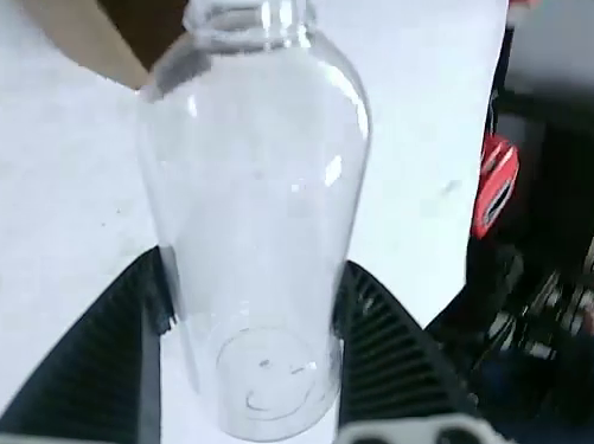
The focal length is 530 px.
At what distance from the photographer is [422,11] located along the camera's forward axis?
1.113ft

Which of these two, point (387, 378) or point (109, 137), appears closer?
point (387, 378)

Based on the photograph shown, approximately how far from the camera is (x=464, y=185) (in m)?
0.487

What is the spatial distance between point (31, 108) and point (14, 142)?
13mm

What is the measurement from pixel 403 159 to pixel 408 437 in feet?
1.069

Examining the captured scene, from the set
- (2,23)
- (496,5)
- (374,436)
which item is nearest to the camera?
(374,436)

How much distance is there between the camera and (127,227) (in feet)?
0.759

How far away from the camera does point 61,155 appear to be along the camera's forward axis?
198mm

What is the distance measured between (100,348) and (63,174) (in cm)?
12.3

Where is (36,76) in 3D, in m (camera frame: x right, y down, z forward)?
(-0.090, -0.050, 0.182)

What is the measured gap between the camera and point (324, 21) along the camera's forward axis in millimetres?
277

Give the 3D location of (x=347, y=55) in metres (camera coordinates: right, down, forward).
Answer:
(0.029, -0.094, 0.301)

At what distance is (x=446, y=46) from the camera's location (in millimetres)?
376

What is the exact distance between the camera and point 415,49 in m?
0.349

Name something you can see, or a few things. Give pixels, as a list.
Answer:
- clear bottle (256, 194)

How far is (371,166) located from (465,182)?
6.37 inches

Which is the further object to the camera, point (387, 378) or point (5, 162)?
point (5, 162)

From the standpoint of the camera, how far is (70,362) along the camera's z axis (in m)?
0.095
